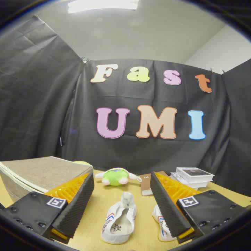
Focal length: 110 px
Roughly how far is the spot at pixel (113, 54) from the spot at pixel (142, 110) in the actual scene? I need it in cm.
It's about 107.0cm.
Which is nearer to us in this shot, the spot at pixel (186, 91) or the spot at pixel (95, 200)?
The spot at pixel (95, 200), by the look of it.
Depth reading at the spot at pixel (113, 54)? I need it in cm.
The depth is 129.7cm.
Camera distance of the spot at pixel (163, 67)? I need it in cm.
I'd say 113.6cm.
